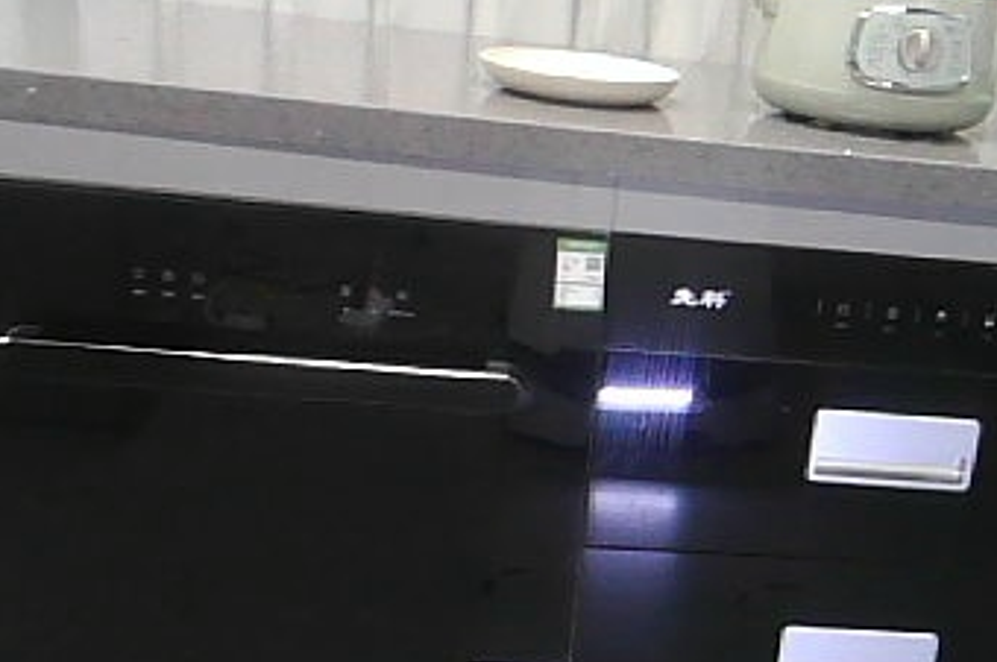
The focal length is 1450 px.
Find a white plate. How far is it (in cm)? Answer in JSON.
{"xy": [564, 86], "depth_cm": 134.8}
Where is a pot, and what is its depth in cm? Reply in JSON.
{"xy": [857, 51], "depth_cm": 135.1}
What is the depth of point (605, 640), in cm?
146.4
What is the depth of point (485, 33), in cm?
184.1
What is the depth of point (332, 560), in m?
1.390
